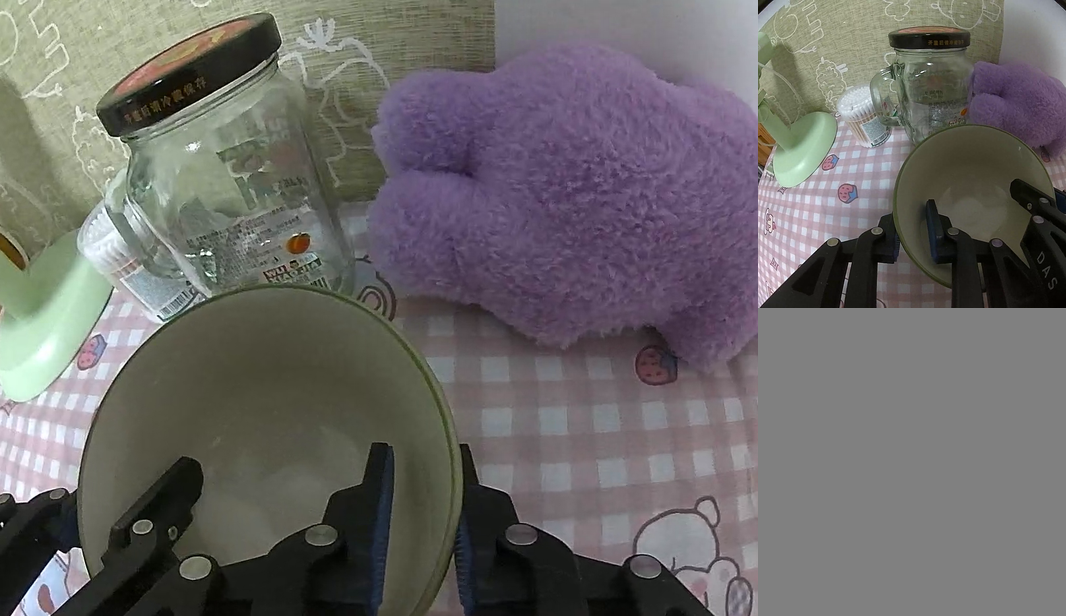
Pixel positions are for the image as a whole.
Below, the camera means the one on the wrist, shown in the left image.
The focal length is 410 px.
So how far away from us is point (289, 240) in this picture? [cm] 15.6 centimetres
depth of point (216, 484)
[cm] 14.9 centimetres
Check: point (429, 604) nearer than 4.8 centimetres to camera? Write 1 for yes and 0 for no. 0
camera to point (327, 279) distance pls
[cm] 18.2 centimetres
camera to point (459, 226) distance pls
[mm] 158 millimetres
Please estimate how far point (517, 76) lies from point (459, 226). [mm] 71 millimetres
